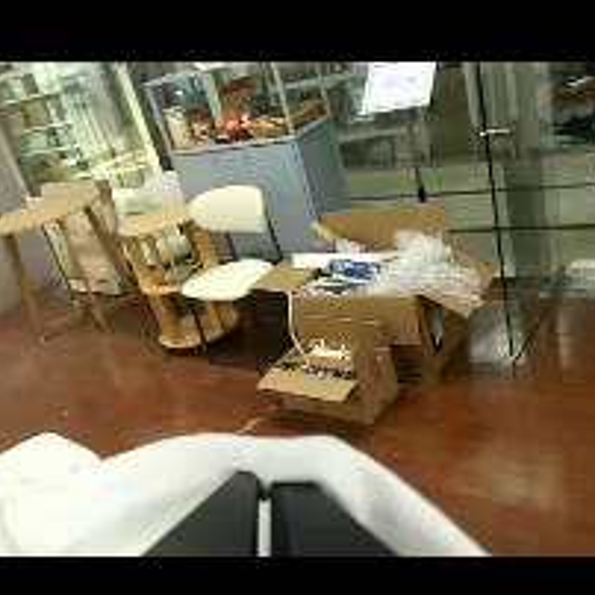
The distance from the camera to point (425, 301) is 2.325 m.
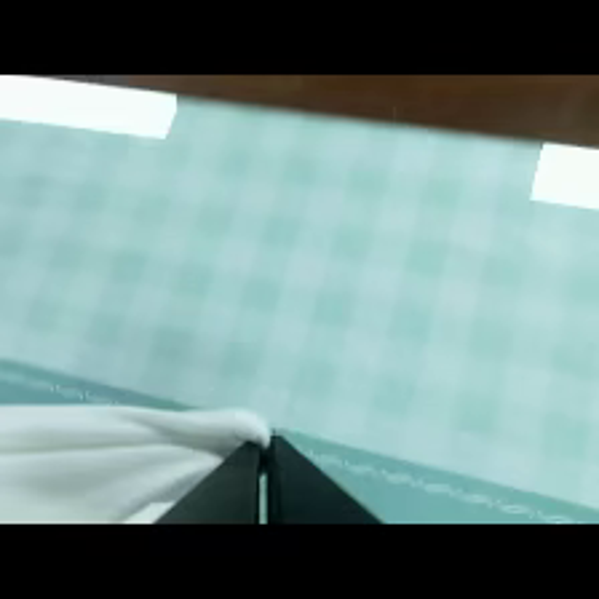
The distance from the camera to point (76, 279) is 0.693 m.
